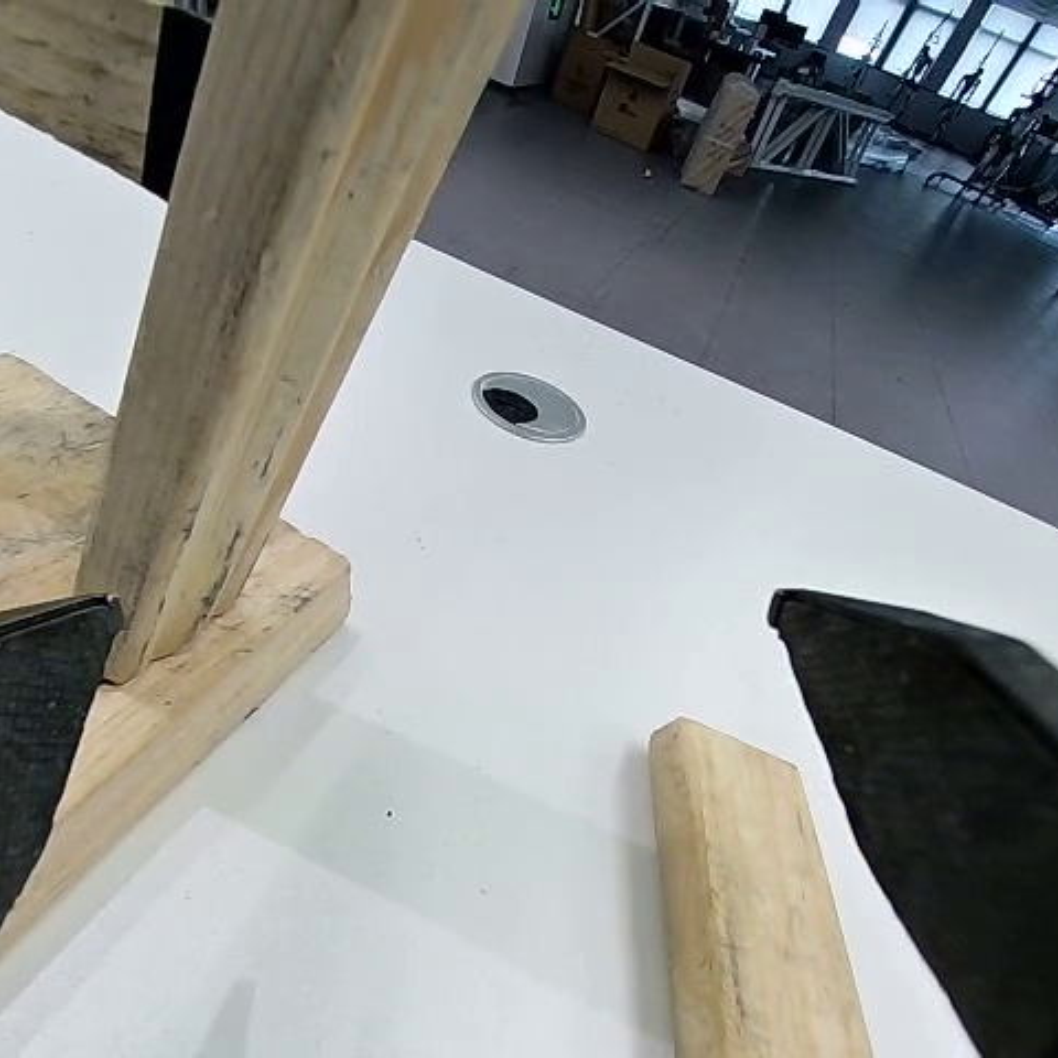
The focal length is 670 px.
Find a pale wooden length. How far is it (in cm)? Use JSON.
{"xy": [761, 975], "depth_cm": 13.9}
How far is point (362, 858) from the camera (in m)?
0.158
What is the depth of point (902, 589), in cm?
29.8
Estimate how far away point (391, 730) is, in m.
0.183
